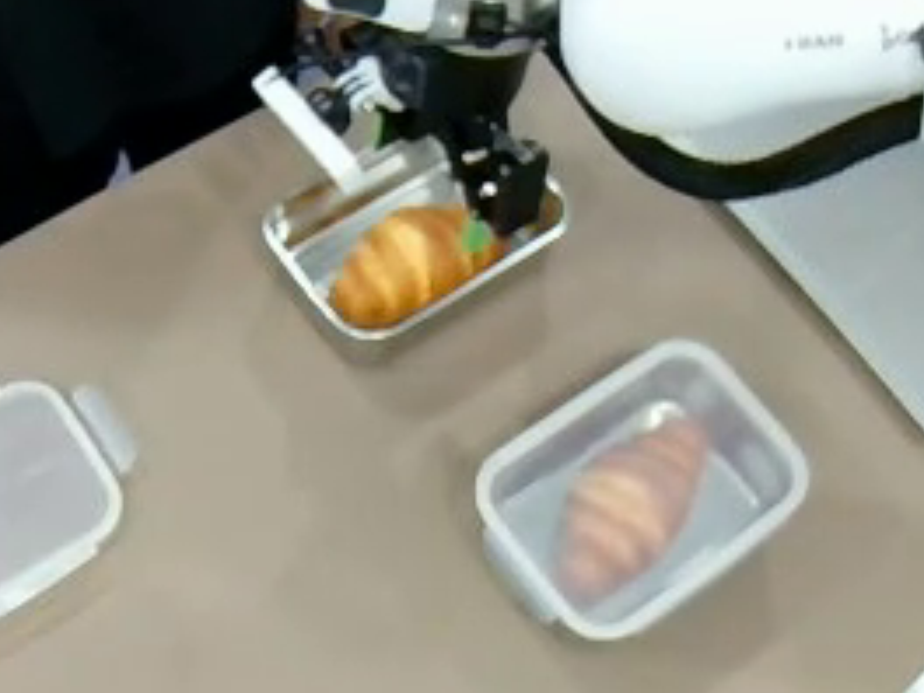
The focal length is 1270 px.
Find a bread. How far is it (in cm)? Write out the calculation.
Position in the image: (414, 257)
Opposite edges: (380, 221), (432, 300)
Size in the image = sqrt((432 - 380)**2 + (300 - 221)**2) = 95 px
Physical size ~ 6.2 cm
Depth = focal length * physical size / size in the image = 1270 * 6.2 / 95 = 82.9 cm
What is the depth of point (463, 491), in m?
0.798
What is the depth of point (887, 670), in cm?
74.6
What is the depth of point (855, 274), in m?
0.857
